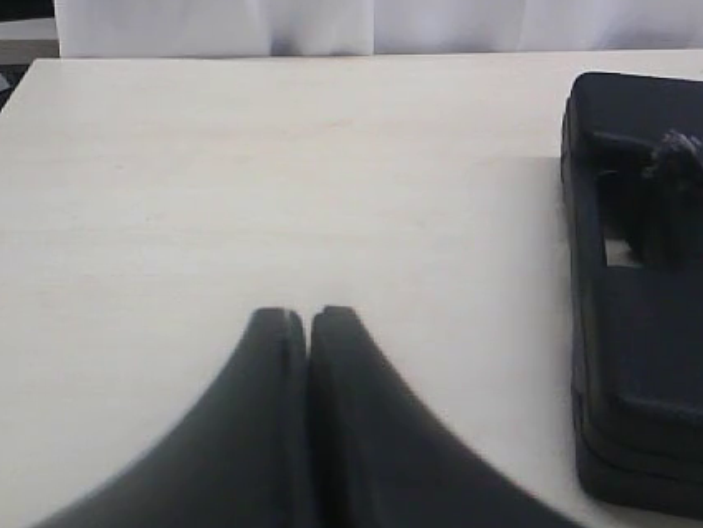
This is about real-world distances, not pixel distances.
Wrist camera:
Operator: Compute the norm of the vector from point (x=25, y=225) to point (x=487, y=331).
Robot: 272 millimetres
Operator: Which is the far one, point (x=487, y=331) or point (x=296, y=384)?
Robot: point (x=487, y=331)
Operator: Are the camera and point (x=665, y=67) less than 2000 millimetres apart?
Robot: yes
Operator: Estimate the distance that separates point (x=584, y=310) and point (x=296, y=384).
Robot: 276 millimetres
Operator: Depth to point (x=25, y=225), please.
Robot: 473 millimetres
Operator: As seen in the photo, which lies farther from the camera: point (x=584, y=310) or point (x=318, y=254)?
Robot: point (x=318, y=254)
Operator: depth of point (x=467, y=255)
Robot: 459 millimetres
